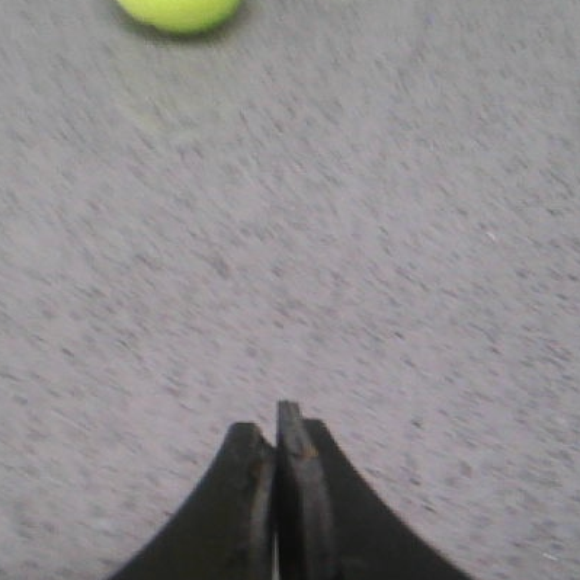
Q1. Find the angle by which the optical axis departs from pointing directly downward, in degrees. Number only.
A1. 39

